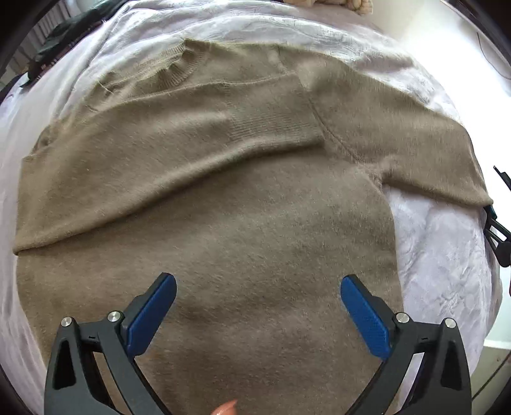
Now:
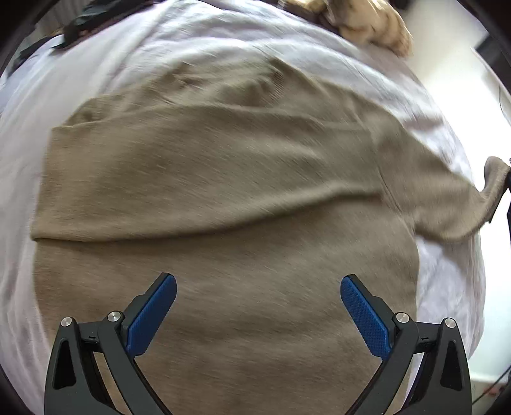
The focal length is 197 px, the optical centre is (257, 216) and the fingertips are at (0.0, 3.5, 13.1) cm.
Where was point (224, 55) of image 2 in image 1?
[146, 53]
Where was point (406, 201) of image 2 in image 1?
[366, 147]
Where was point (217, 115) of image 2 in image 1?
[128, 109]
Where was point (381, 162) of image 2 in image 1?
[320, 107]
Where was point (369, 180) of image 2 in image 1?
[300, 129]
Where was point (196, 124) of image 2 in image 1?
[111, 123]
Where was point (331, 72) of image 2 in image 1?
[255, 34]
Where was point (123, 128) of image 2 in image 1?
[64, 145]
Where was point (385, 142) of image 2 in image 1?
[322, 84]
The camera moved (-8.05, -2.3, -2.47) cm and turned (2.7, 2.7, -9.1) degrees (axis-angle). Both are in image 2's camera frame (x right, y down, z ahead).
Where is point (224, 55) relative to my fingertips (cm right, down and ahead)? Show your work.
In image 1: (146, 53)
Lens distortion: too large to triangulate
Depth by eye ≈ 19.2 cm
Right of the camera ≈ -4.3 cm
Down from the camera ≈ -21.2 cm
From the fingertips = (right, down, depth) − fingertips = (-4.3, -21.2, 19.2) − (0.0, 3.5, 13.1) = (-4.3, -24.7, 6.1) cm
Between the fingers? no
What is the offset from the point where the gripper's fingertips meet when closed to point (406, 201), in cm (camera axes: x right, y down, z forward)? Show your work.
In image 1: (366, 147)
Lens distortion: too large to triangulate
Depth by eye ≈ 19.2 cm
Right of the camera ≈ 18.5 cm
Down from the camera ≈ -1.9 cm
From the fingertips = (right, down, depth) − fingertips = (18.5, -1.9, 19.2) − (0.0, 3.5, 13.1) = (18.5, -5.4, 6.1) cm
Between the fingers? no
